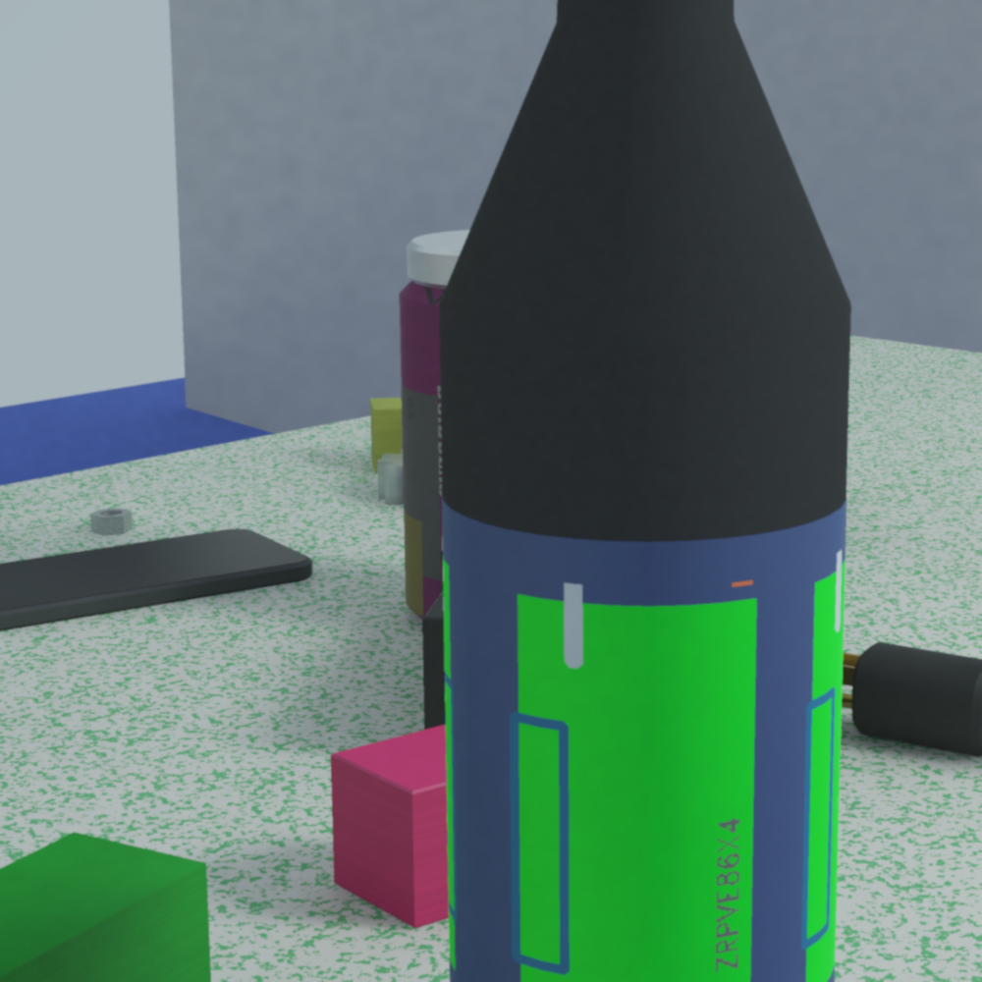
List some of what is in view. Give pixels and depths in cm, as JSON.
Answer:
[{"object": "nut", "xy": [111, 521], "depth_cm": 101.1}]

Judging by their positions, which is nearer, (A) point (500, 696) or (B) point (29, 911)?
(A) point (500, 696)

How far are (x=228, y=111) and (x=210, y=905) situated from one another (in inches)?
201.32

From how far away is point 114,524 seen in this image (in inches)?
39.83

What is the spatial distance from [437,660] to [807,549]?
32.0 cm

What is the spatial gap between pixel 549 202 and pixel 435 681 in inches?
13.37

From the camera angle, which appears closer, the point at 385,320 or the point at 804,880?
the point at 804,880

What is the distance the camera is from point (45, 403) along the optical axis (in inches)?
238.50

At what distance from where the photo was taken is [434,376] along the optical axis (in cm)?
83.1

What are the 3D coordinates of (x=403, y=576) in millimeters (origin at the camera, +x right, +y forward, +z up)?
(-37, 938, -36)

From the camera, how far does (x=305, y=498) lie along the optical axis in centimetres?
107.9

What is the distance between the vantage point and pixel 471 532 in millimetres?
407

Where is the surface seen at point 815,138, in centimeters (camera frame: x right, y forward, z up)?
(57.2, 398.2, 62.1)

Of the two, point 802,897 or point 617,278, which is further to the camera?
point 802,897

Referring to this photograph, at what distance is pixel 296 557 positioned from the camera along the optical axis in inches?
36.96

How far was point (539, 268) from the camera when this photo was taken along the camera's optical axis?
389 mm

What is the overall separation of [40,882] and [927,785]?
0.299m

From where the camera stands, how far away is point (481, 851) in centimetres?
41.9
